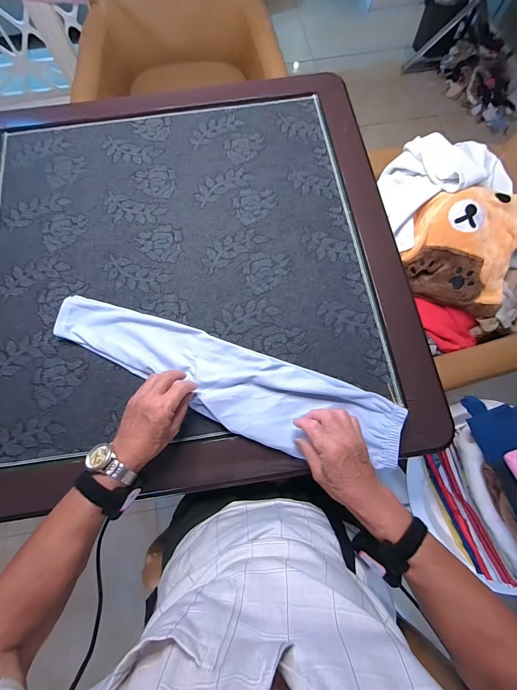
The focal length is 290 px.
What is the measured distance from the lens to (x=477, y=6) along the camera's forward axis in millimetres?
1700

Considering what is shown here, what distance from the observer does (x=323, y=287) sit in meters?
0.61

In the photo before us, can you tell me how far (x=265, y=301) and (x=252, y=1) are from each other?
1277mm

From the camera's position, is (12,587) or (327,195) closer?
(12,587)

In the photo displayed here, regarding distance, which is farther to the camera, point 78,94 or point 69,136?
point 78,94

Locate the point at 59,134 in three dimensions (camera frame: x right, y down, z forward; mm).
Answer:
(-502, -531, 739)

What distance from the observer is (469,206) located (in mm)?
754

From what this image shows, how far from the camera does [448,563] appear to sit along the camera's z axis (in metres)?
0.35

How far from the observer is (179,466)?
53.6 centimetres

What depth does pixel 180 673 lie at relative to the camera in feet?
0.72

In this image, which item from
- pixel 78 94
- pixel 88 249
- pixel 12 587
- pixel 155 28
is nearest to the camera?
pixel 12 587

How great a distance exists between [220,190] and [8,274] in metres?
0.50

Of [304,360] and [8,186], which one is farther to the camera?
[8,186]

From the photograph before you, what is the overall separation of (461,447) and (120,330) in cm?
71.5

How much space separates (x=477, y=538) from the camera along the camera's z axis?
2.051 feet

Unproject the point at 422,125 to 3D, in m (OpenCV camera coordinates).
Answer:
(0.960, -1.288, 1.750)

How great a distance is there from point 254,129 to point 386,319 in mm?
577

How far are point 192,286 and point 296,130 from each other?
1.593 ft

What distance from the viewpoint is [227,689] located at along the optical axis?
203 mm

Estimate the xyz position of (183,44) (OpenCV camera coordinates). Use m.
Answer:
(-0.309, -1.234, 1.216)

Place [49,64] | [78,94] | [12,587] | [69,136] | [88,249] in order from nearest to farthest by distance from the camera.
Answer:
[12,587]
[88,249]
[69,136]
[78,94]
[49,64]

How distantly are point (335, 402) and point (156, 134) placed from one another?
765 millimetres

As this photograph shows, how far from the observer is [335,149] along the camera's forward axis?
2.342 feet
